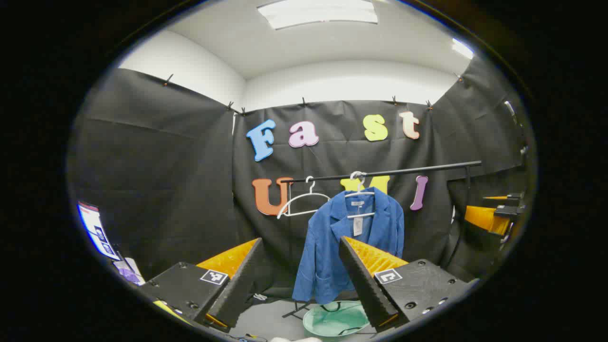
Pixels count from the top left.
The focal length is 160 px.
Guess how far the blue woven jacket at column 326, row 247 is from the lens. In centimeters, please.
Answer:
51.6
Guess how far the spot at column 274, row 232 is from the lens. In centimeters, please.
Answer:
102.4
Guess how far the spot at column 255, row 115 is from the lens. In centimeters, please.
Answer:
116.5
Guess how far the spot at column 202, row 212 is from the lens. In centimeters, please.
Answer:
78.0
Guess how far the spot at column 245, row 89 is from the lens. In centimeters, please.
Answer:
185.8
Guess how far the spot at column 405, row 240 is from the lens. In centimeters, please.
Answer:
84.5
